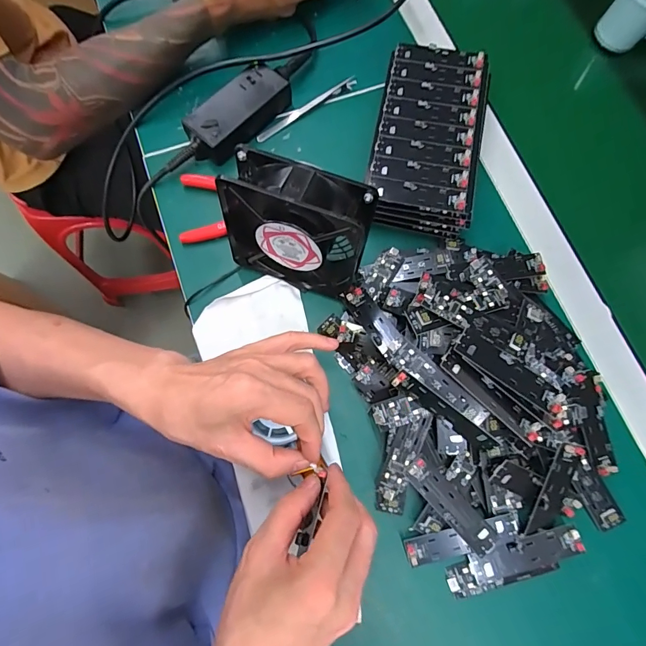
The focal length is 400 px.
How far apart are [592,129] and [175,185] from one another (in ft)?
2.106

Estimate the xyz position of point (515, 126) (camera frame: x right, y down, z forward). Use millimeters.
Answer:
(329, -336, 692)

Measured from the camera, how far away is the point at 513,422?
31.0 centimetres

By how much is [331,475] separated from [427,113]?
0.358 m

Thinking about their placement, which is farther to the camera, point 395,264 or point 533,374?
point 395,264

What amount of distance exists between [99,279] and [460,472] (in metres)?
1.012

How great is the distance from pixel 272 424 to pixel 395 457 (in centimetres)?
11.0

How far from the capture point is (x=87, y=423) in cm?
41.8

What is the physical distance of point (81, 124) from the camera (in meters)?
0.438

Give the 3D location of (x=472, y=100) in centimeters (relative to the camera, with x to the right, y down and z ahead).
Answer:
(15.2, -22.7, 41.1)

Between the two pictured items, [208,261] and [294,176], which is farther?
[208,261]

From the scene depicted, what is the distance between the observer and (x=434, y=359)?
32.5cm

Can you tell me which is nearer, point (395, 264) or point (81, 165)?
point (395, 264)

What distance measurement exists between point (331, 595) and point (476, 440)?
0.516 feet

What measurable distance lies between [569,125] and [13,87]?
2.471 ft

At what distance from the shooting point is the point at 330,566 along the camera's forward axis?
8.90 inches

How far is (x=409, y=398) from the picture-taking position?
328 mm

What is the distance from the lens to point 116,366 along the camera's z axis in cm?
30.4

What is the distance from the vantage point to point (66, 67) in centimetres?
40.4

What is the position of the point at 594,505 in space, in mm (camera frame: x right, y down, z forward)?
(232, 156, 345)

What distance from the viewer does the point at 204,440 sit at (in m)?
0.285

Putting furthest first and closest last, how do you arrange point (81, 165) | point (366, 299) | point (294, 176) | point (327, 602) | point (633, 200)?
point (633, 200) → point (81, 165) → point (366, 299) → point (294, 176) → point (327, 602)

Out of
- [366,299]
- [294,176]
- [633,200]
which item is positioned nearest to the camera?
[294,176]
